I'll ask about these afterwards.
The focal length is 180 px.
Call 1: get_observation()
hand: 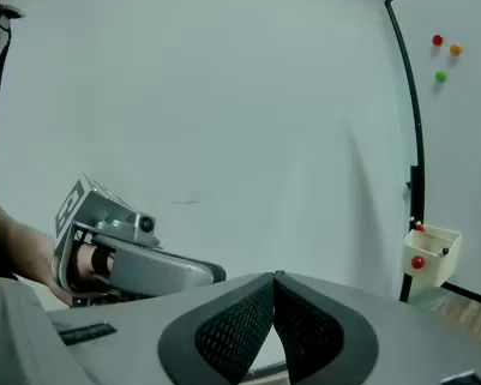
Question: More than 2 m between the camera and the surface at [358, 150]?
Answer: no

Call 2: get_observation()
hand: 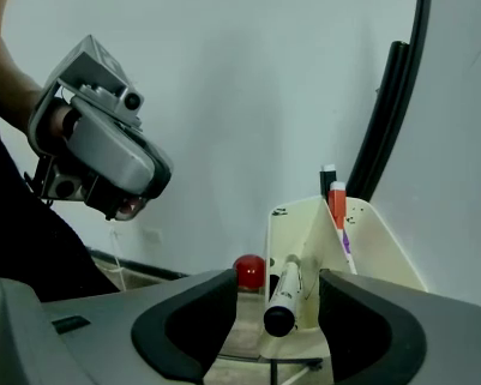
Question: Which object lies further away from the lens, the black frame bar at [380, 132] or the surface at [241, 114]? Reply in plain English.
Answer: the surface at [241, 114]

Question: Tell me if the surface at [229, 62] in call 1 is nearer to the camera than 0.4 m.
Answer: no

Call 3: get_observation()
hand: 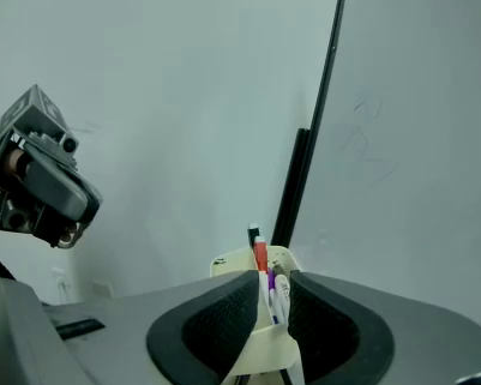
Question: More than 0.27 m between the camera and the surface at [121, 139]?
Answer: yes

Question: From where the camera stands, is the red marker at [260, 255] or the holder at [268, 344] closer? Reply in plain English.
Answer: The holder is closer to the camera.

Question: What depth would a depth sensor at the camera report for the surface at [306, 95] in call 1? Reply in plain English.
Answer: It's roughly 0.691 m from the lens.

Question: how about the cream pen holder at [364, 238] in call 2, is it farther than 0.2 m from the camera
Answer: no

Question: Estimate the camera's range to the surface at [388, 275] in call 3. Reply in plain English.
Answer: Roughly 0.083 m from the viewpoint.

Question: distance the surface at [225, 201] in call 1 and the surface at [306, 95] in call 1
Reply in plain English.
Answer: Around 0.565 m, point to point.

